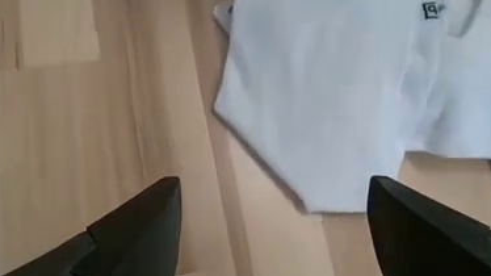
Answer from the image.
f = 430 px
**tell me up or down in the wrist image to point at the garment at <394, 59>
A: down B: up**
B

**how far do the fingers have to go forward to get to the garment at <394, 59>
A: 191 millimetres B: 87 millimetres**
B

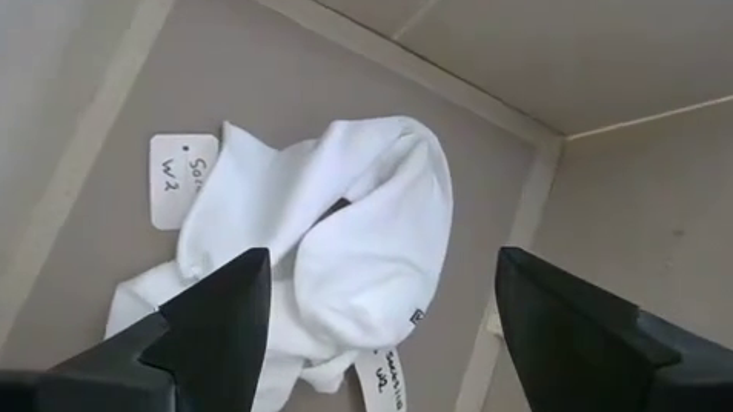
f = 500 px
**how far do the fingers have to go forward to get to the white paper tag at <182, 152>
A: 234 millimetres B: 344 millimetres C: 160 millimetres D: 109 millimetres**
C

